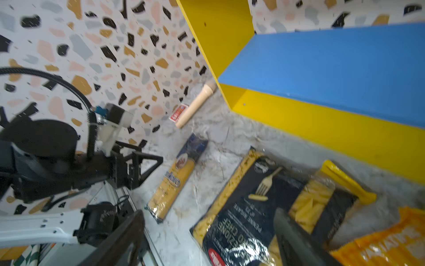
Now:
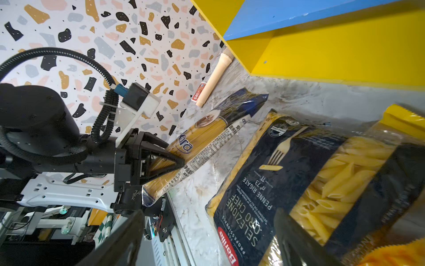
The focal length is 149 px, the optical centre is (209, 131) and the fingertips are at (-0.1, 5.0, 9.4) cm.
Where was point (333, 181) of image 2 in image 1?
[301, 211]
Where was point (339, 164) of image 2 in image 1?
[304, 199]
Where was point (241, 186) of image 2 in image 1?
[232, 211]
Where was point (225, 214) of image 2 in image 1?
[215, 236]
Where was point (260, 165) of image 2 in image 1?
[249, 194]
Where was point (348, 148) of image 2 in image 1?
[309, 188]
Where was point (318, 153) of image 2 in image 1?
[292, 190]
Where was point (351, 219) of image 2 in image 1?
[313, 236]
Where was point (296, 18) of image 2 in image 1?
[281, 94]
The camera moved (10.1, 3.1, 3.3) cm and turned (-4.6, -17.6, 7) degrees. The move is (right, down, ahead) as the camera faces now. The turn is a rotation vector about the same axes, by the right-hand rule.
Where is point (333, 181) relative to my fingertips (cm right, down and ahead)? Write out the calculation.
Match in image 1: (301, 211)
Lens distortion: small
Without the rotation = (301, 211) rotated by (4.6, 17.6, -7) degrees = (388, 200)
Disparity in x = 388 - 333 = 55 px
Pixels from centre = 388 - 209 = 179 px
Depth = (focal length * move right - pixels from centre * move ahead) / disparity = (149 * 10.1 - 179 * 3.3) / 55 = (1504.9 - 590.7) / 55 = 914.2 / 55 = 16.6 cm
Right of the camera: about 13.9 cm
Down from the camera: about 5.2 cm
From the fingertips = (right, down, depth) - fingertips = (13.9, 5.2, 16.6) - (-0.1, 5.0, 9.4) = (14.0, 0.2, 7.2) cm
Would closing now pinch that exact spot? no
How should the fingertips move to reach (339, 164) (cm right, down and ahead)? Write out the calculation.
Match in image 1: (304, 199)
Lens distortion: small
Without the rotation = (304, 199) rotated by (4.6, 17.6, -7) degrees = (392, 185)
Disparity in x = 392 - 339 = 53 px
Pixels from centre = 392 - 209 = 183 px
Depth = (focal length * move right - pixels from centre * move ahead) / disparity = (149 * 10.1 - 183 * 3.3) / 53 = (1504.9 - 603.9) / 53 = 901 / 53 = 17.0 cm
Right of the camera: about 14.9 cm
Down from the camera: about 3.5 cm
From the fingertips = (right, down, depth) - fingertips = (14.9, 3.5, 17.0) - (-0.1, 5.0, 9.4) = (15.0, -1.5, 7.6) cm
Would closing now pinch that exact spot? no
